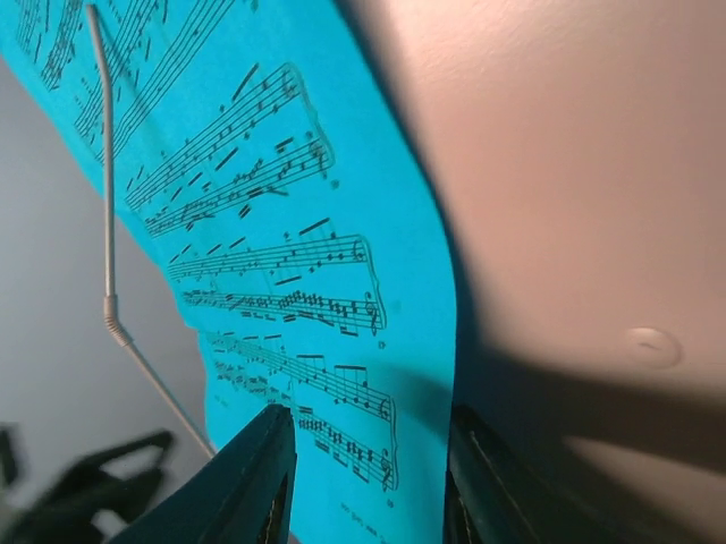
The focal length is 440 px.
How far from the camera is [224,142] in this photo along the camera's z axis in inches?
5.10

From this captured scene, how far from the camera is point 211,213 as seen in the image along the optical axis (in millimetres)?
160

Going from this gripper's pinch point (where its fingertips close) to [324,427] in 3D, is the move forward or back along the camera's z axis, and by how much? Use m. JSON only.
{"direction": "forward", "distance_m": 0.041}

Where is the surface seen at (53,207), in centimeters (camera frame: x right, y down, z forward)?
(-39.3, -8.2, 56.1)

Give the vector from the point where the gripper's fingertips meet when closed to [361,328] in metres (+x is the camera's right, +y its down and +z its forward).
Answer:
(-0.001, -0.020, 0.017)

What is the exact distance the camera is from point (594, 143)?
2.42 inches

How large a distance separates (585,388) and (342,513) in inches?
3.37

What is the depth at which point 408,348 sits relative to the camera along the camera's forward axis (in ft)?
0.326

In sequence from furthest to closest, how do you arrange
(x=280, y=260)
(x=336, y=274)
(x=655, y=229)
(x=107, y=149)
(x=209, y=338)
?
(x=209, y=338), (x=107, y=149), (x=280, y=260), (x=336, y=274), (x=655, y=229)

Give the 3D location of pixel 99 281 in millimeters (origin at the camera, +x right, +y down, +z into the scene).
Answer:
(-351, 13, 590)

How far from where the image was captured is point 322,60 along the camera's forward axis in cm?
8.6

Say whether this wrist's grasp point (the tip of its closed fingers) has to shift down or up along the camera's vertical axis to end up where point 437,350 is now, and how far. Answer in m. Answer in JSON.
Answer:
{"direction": "up", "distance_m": 0.018}

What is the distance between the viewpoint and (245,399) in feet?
0.667

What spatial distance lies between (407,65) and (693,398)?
71mm

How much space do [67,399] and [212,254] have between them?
1.802 ft

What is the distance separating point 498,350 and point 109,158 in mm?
149

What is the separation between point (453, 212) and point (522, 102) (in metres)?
0.024

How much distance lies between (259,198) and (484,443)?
9.1cm

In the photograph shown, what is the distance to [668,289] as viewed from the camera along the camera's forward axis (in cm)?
6.3

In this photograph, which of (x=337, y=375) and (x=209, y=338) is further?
(x=209, y=338)

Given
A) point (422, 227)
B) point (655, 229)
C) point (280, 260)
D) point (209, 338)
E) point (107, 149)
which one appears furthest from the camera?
point (209, 338)

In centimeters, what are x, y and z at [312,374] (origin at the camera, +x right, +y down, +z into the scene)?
(-1.5, 3.2, 14.0)

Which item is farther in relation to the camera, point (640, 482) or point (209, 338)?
point (209, 338)

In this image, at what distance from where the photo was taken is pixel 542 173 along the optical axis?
6.8 cm

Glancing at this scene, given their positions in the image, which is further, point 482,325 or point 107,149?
point 107,149

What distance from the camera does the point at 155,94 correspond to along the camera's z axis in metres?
0.146

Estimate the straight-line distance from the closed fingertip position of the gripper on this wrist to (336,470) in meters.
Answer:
0.045
